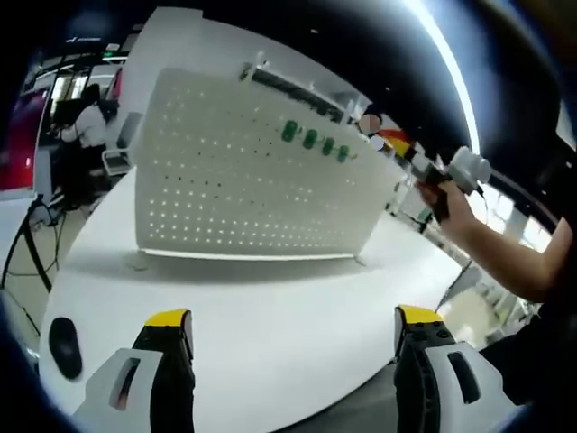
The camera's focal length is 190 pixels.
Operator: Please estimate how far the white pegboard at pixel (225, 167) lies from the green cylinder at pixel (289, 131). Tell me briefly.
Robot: They're about 142 mm apart.
